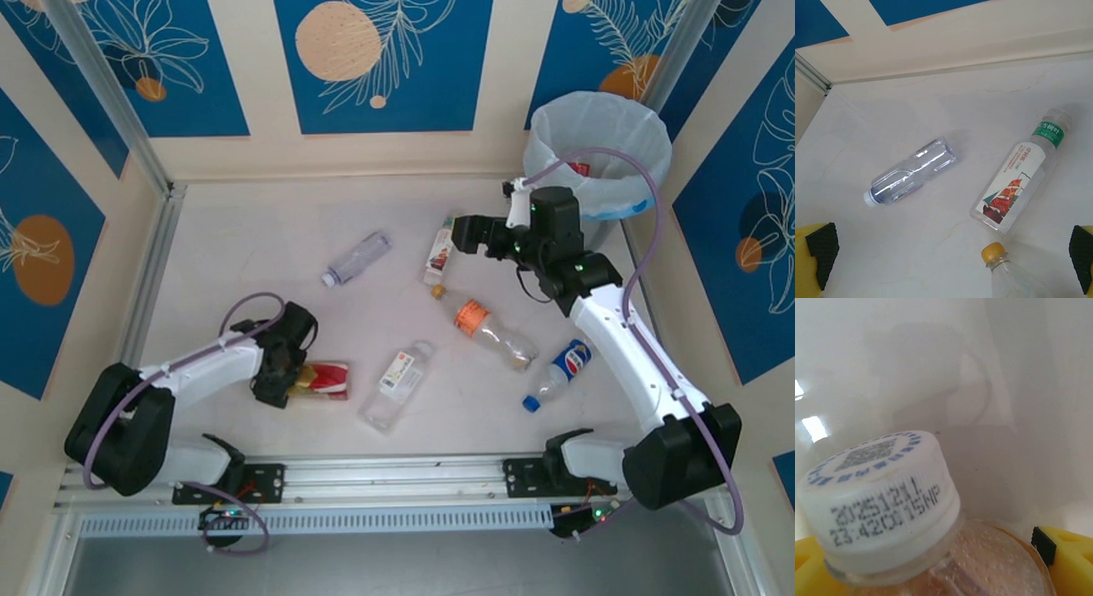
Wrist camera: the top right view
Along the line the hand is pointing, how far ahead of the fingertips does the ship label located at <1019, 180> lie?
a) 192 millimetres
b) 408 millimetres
a

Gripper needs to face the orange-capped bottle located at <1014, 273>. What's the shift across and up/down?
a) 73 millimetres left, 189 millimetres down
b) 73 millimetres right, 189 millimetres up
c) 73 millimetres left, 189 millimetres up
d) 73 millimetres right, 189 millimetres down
d

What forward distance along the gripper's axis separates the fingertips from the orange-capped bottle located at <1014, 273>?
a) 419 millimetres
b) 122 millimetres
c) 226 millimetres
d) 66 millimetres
b

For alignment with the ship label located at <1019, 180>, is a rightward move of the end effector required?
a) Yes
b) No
a

